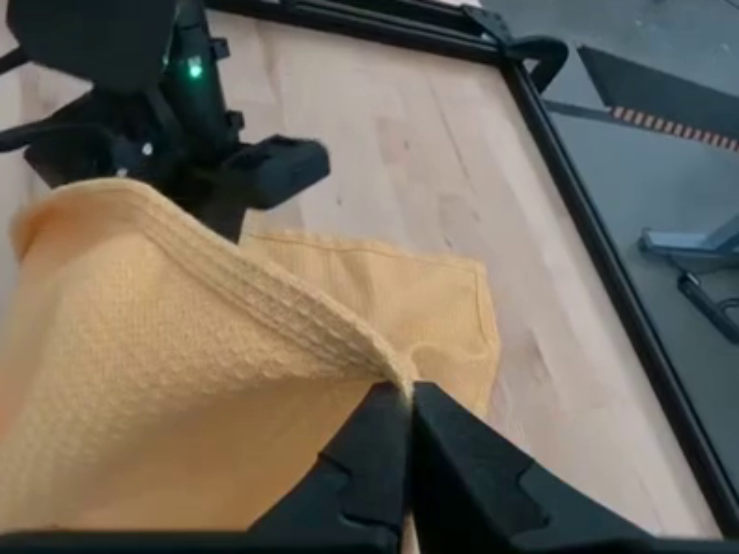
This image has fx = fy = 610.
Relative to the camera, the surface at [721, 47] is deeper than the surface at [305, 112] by 2725 mm.
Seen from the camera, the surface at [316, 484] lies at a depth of 65 mm.
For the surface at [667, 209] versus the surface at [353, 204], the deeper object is the surface at [667, 209].
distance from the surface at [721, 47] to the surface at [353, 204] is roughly 3541 mm
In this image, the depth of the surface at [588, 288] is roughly 577 mm.
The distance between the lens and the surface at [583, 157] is 2198 mm.
